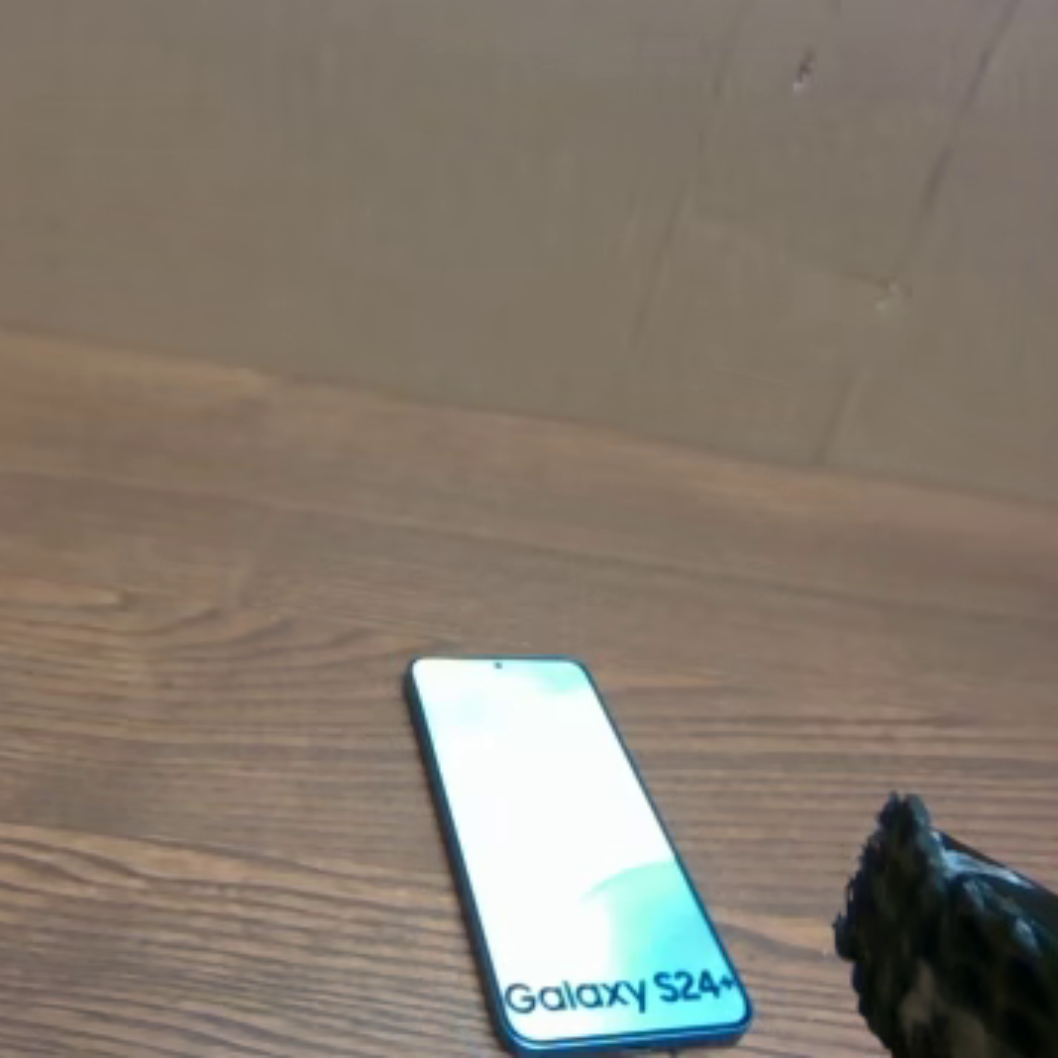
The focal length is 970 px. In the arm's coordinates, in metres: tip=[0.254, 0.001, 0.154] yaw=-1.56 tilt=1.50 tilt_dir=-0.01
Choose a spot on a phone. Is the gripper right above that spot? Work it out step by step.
Phone: pixel (607, 970)
Where the gripper would land: below the picture
Offset right in the picture ≈ 0.089 m
Offset up in the picture ≈ 0.109 m
Picture right, in the arm's axes = (cos(yaw), sin(yaw)) = (cos(-1.56), sin(-1.56)) = (0.011, -1.000)
Picture up, in the arm's axes = (-sin(yaw), cos(yaw)) = (1.000, 0.011)
Move = offset right × picture right + offset up × picture up = 0.089 × (0.011, -1.000) + 0.109 × (1.000, 0.011) = (0.110, -0.088) m
Goal = tip + move = (0.254, 0.001) + (0.110, -0.088) = (0.364, -0.087) m
Distance to move = √(0.110² + (-0.088)²) = 0.141 m
Lined up (within 0.02 m)? 0.141 ≥ 0.02, so no
